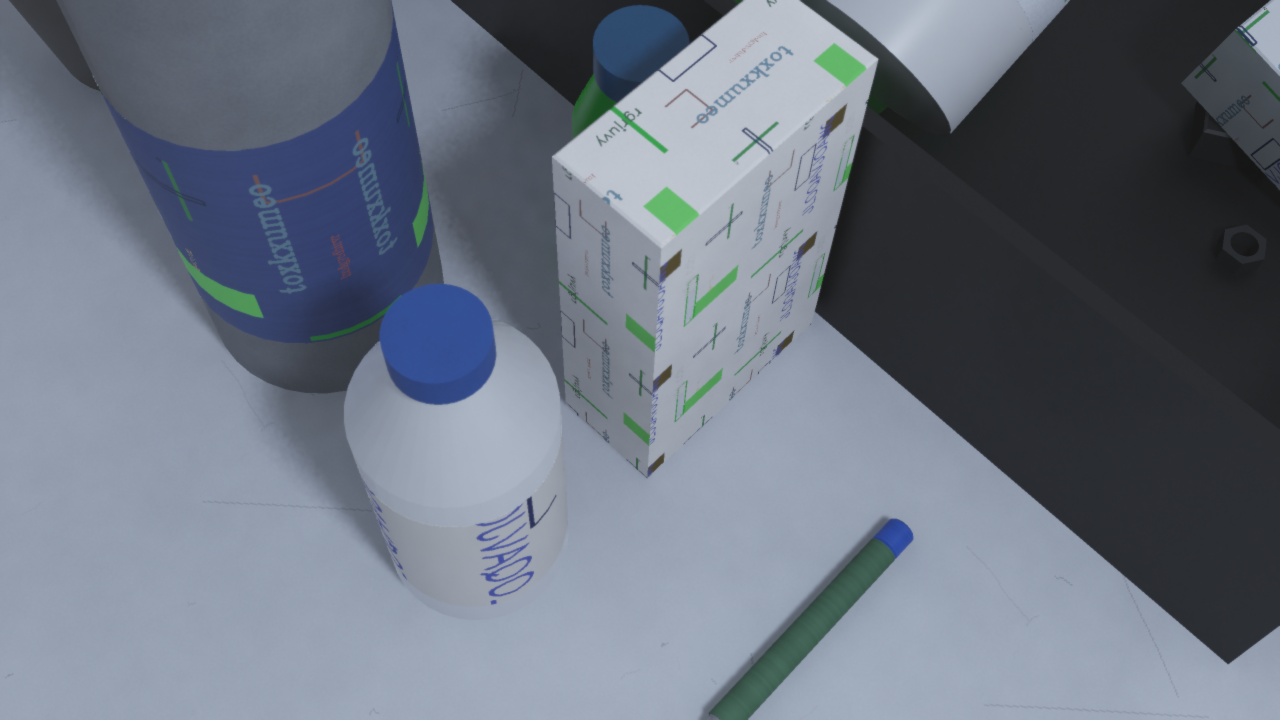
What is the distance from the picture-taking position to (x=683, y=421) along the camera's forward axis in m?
0.530

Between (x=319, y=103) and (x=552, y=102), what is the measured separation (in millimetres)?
213

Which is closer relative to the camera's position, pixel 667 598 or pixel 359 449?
pixel 359 449

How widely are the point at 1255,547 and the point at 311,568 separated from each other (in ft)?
1.017

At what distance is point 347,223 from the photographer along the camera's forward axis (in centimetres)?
46.9

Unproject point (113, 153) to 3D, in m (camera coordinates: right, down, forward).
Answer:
(-0.211, -0.083, 0.604)

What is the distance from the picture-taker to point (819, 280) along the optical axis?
1.777 feet

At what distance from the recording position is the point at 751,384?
56.3 cm

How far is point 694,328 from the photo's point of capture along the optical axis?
0.469m

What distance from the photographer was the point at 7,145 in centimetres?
60.5

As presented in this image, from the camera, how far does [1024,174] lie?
0.605m

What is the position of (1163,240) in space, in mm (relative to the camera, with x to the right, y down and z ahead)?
(205, -47, 592)

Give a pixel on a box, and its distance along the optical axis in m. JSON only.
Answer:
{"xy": [703, 222], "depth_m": 0.413}

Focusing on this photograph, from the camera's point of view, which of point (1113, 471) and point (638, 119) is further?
point (1113, 471)

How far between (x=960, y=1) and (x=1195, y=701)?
247 millimetres

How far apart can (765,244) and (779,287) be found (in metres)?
0.045

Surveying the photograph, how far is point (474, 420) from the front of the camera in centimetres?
41.3

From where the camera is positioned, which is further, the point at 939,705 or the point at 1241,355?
the point at 1241,355
